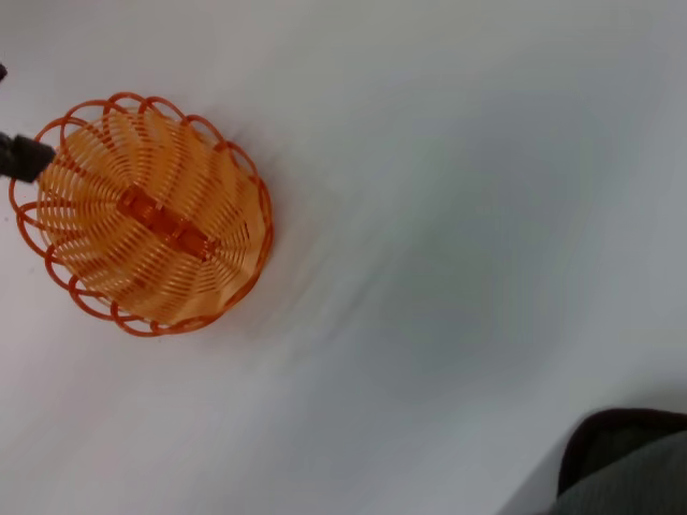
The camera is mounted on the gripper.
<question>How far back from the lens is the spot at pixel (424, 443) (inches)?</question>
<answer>12.4 in from the camera.</answer>
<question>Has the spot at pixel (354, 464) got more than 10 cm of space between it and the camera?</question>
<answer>Yes.</answer>
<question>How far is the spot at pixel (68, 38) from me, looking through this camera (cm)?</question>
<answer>Depth: 36.8 cm.</answer>
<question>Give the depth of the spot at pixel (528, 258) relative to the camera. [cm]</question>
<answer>31.4 cm.</answer>
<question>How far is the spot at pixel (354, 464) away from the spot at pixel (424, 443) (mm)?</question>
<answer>About 35 mm apart.</answer>
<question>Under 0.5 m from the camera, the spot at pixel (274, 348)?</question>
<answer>Yes.</answer>
